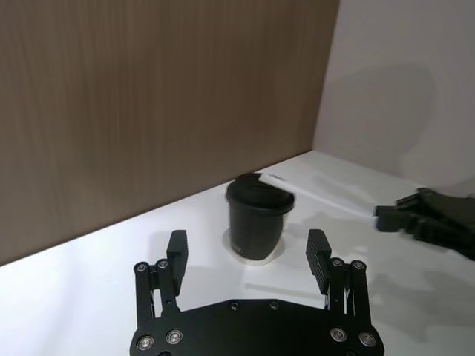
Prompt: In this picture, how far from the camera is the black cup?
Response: 0.340 m

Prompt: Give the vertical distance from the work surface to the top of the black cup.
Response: 0.101 m

